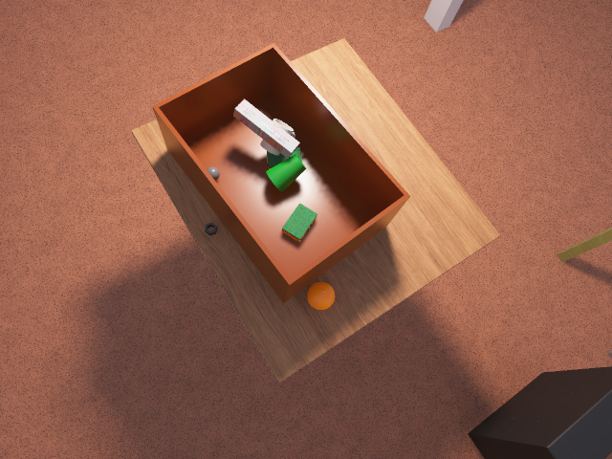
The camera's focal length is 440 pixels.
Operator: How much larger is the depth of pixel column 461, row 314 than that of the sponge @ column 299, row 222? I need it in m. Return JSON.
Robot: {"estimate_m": 0.82}
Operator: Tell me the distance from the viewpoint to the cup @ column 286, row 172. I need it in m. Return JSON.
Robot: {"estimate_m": 1.29}
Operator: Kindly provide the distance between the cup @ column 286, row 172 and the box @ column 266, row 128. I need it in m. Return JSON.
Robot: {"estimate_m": 0.14}
